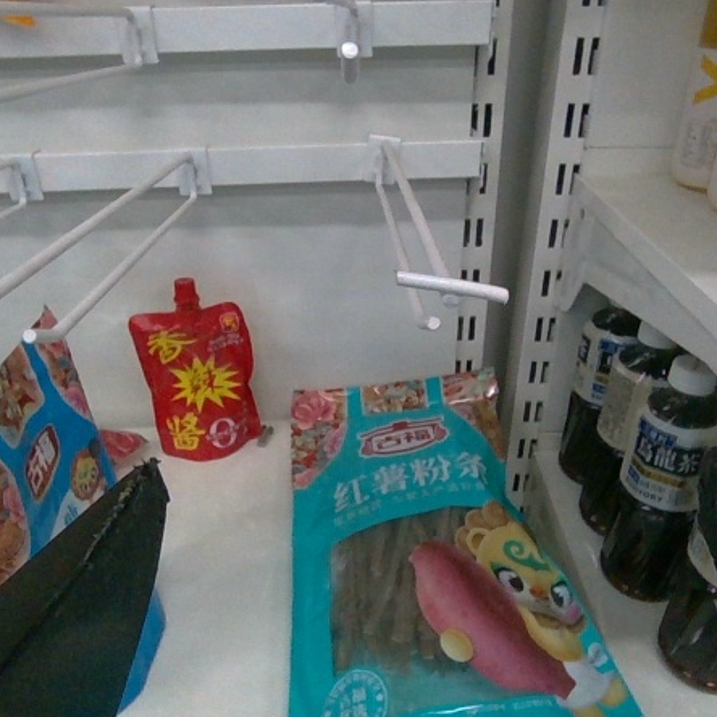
Q: side-to-side offset of the teal noodle bag @ (431, 607) from fingertips
1: left 31 mm
2: right 31 mm
A: 2: right 31 mm
Q: Along the tool's pointing axis, how far past the tip is the teal noodle bag @ (431, 607)?
1: 761 mm
2: 190 mm
3: 95 mm
4: 381 mm
A: 2: 190 mm
